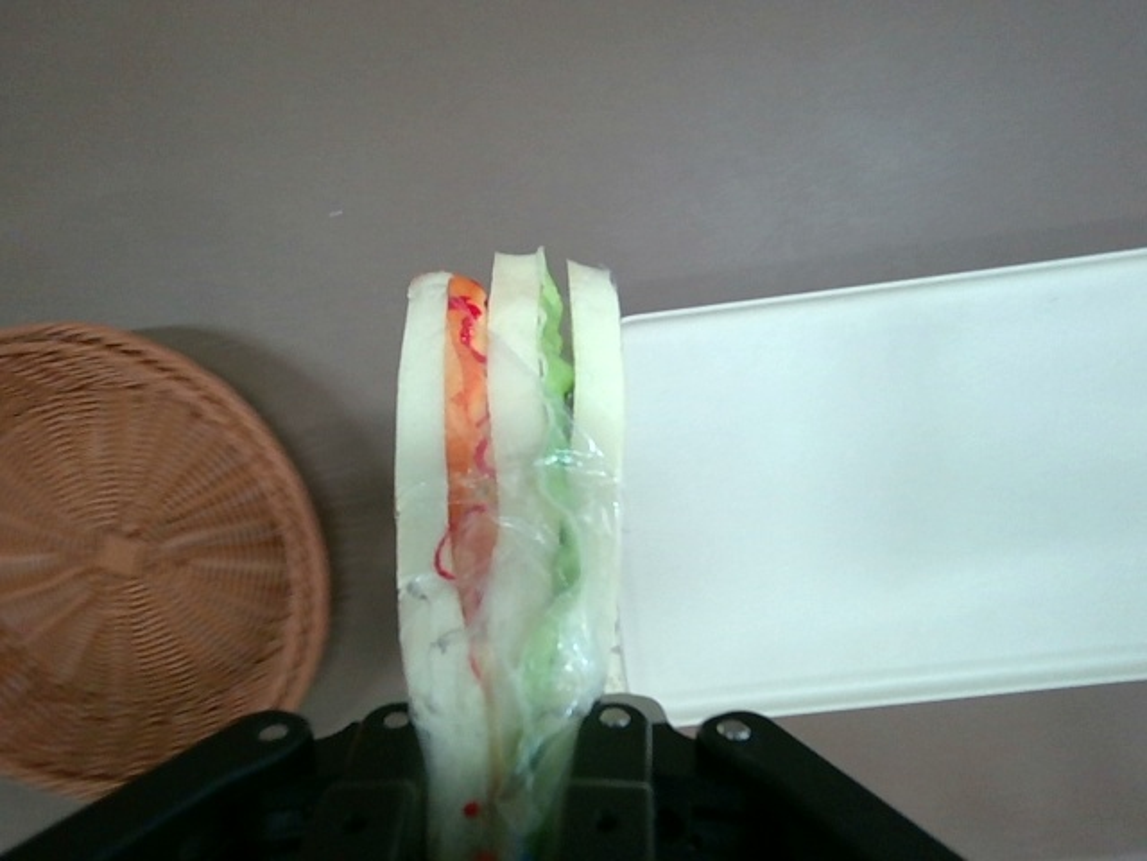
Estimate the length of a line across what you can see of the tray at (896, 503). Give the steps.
True size ≈ 26.7 cm
Opposite edges: (868, 287), (910, 701)
Size in pixels = √((910 − 868)² + (701 − 287)²) = 416 px
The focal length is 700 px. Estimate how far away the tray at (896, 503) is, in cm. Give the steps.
Distance from the camera = focal length × true size ÷ size in pixels = 700 × 26.7 ÷ 416 = 44.9 cm
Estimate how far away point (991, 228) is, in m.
0.403
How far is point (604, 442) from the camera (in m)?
0.144
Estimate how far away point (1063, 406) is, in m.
0.418
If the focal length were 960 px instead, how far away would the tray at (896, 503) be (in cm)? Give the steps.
Distance from the camera = focal length × true size ÷ size in pixels = 960 × 26.7 ÷ 416 = 61.6 cm
